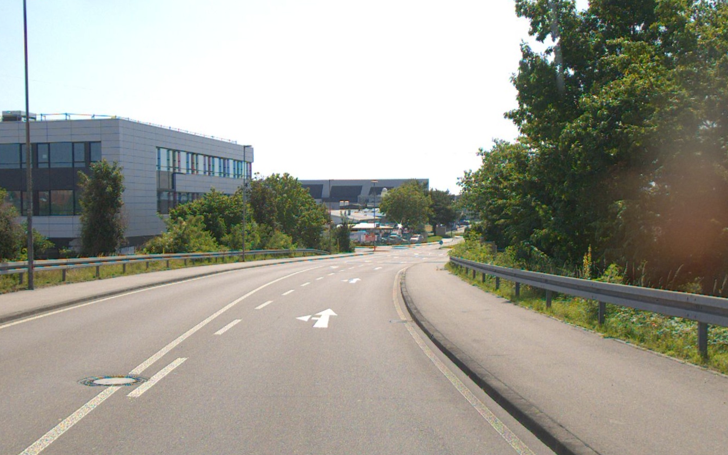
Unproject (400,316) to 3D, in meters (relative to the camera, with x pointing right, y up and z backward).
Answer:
(0.79, -1.82, -18.66)

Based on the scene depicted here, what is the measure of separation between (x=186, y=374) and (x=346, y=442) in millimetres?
3786

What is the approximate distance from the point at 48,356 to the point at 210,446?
5549 mm

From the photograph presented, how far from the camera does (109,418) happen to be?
7378 millimetres

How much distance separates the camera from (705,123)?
20.4 metres

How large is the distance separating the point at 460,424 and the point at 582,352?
4225 mm

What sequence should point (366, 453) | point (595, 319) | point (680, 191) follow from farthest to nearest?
point (680, 191) → point (595, 319) → point (366, 453)

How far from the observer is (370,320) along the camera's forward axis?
17.5 m

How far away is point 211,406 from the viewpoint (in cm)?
803

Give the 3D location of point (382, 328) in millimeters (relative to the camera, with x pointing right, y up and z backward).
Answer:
(346, -1760, -15948)

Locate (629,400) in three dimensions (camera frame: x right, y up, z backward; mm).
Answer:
(2442, -1519, -8114)

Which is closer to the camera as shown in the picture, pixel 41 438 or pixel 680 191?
pixel 41 438

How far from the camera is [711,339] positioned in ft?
35.9

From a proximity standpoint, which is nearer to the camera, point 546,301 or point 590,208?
point 546,301

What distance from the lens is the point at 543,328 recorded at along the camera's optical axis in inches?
569

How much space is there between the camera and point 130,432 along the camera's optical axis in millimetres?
6857

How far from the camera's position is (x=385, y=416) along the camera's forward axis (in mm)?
7792

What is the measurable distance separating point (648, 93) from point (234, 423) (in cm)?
1528

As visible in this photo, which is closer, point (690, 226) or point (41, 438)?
point (41, 438)

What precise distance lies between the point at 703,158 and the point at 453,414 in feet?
42.7

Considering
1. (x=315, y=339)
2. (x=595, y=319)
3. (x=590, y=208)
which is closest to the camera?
(x=315, y=339)

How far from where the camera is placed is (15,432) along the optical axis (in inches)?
262

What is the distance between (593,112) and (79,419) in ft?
57.0
